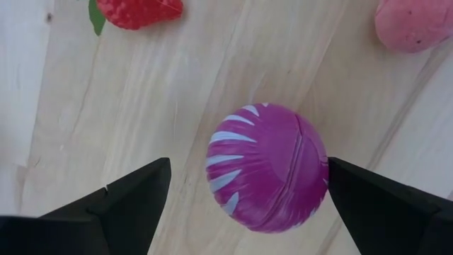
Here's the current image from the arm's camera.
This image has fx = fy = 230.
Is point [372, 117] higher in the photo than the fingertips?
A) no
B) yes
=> B
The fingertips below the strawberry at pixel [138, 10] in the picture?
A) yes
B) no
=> A
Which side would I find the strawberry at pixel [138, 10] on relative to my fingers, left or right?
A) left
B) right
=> A
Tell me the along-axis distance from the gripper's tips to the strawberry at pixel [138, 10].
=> 1.3cm.
